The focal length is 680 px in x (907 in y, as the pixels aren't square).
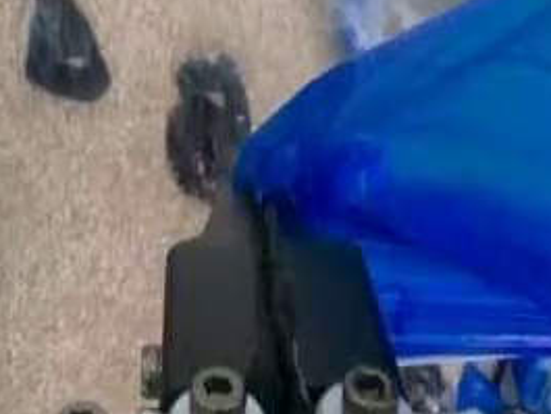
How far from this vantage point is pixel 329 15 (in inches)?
19.84

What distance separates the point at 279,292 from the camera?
11.6cm

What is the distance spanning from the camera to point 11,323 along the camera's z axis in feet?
1.038

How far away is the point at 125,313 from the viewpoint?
35.9cm

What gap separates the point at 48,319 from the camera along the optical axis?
1.080 ft

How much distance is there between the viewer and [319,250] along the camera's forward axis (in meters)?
0.124

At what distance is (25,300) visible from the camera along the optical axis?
1.060 ft

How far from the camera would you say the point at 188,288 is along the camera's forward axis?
0.368 ft

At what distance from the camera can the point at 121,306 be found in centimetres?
35.8
